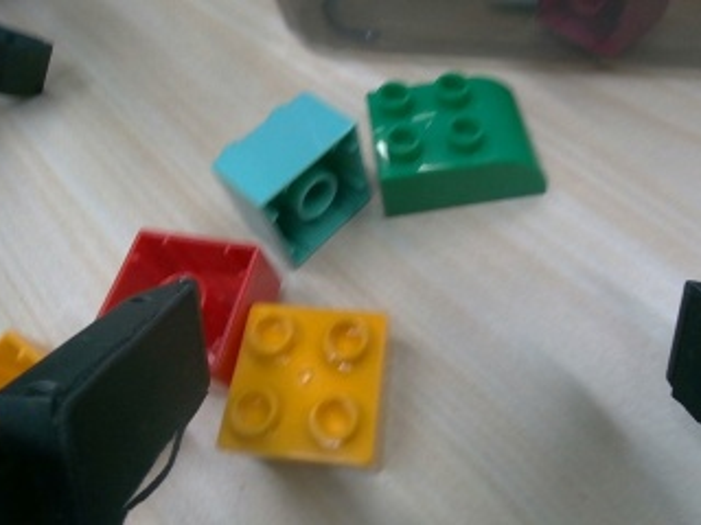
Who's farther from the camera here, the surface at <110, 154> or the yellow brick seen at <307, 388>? The surface at <110, 154>.
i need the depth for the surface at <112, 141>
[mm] Approx. 171 mm.
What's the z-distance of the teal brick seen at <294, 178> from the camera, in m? Approx. 0.112 m.
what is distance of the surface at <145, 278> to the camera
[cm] Approx. 12.1 cm.
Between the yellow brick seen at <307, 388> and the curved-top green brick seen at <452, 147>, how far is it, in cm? Approx. 7.0 cm.
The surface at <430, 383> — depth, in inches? Approx. 4.5 in.
